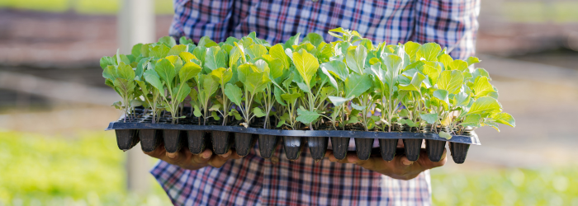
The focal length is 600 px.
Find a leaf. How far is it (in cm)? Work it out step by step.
Position in the image: (305, 65)
Endpoints: (300, 50), (310, 86)
Size in pixels = √((310 − 300)² + (86 − 50)²) = 37 px
Real size ≈ 5.5 cm
Distance = focal length × real size / size in pixels = 600 × 5.5 / 37 = 89.2 cm
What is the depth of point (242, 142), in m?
0.951
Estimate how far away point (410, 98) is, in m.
0.925
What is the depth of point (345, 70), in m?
0.886
